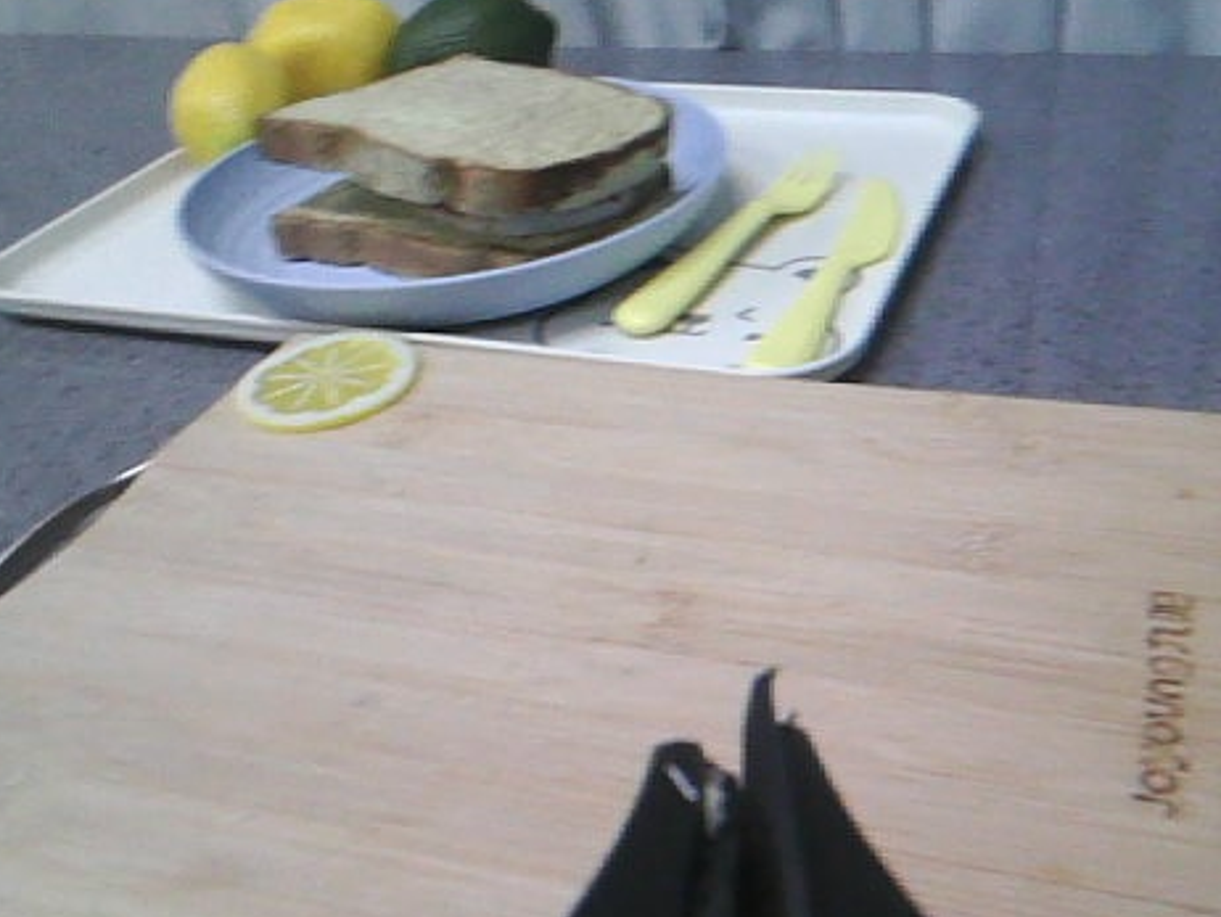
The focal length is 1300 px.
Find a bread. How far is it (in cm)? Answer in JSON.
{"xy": [463, 133], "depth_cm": 48.9}
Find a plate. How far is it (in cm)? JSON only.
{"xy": [228, 207], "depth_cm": 55.0}
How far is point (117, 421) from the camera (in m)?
0.46
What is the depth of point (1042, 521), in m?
0.35
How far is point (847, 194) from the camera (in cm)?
56.6
